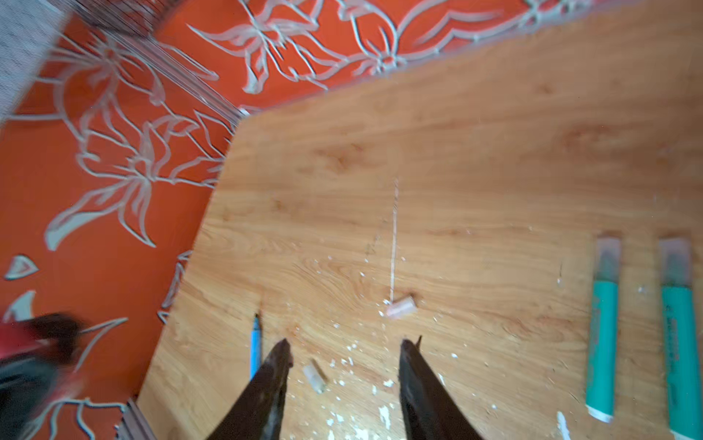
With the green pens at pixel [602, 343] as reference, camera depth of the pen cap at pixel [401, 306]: farther.
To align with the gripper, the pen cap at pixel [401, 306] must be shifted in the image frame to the left.
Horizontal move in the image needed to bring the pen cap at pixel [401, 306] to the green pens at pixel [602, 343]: right.
